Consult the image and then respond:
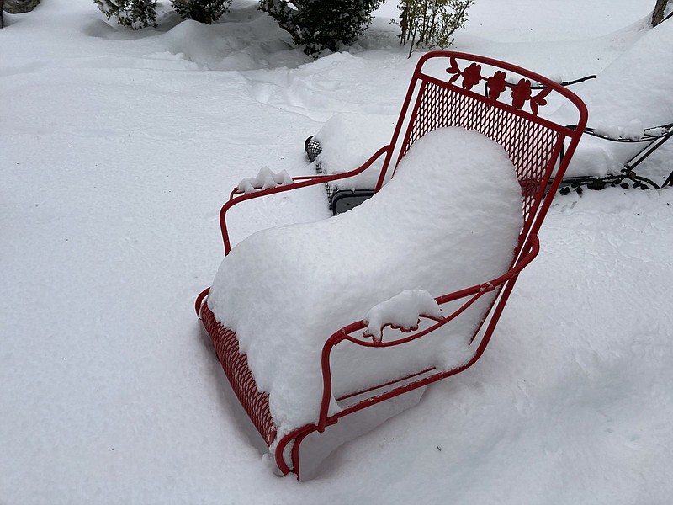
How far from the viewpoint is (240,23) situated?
7.11 meters

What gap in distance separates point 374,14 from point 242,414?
9.25 metres

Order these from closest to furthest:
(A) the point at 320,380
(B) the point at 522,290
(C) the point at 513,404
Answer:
1. (A) the point at 320,380
2. (C) the point at 513,404
3. (B) the point at 522,290

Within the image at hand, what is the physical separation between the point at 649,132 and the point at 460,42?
4.30 meters

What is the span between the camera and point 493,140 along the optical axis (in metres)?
1.87

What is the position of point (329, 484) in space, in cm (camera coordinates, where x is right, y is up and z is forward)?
(-2, -79, 168)

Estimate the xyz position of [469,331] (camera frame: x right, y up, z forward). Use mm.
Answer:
(524, -309, 1942)

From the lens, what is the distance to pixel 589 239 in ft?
9.32

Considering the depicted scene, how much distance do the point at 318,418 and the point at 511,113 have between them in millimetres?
1275

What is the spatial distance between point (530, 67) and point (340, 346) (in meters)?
4.47

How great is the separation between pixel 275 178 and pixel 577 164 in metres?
2.05

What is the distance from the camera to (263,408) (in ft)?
5.61

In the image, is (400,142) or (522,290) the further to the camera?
(400,142)

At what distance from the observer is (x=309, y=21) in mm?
6453

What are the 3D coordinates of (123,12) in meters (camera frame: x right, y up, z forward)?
(-2.78, 3.13, 6.44)

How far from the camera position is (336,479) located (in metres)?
1.71

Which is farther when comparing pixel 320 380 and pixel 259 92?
pixel 259 92

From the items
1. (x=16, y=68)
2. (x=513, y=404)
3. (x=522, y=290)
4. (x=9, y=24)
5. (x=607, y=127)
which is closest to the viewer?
(x=513, y=404)

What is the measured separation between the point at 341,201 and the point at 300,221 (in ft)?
0.99

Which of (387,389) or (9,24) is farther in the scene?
(9,24)

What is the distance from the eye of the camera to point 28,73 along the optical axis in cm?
477

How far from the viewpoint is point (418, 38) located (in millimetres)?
7105

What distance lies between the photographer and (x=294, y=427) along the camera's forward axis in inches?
62.5
